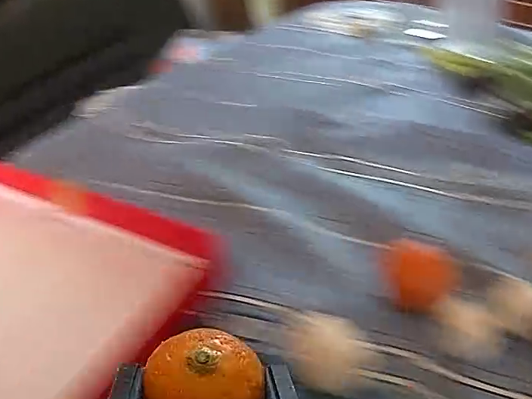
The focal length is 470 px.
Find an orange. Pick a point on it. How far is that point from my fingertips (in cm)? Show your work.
Where the fingertips would meet: pixel (207, 384), depth ≈ 12.9 cm
Orange: pixel (202, 381), depth ≈ 10.4 cm
Ahead = object depth - fingertip depth = 10.4 - 12.9 = -2.5 cm
Right of the fingertips ≈ -0.1 cm
Down from the fingertips ≈ -0.8 cm
Distance = sqrt(ahead^2 + right^2 + down^2) = sqrt((-2.5)^2 + (-0.1)^2 + (-0.8)^2) = 2.6 cm
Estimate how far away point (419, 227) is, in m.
0.256
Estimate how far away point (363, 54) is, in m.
0.483
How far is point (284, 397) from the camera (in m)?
0.100
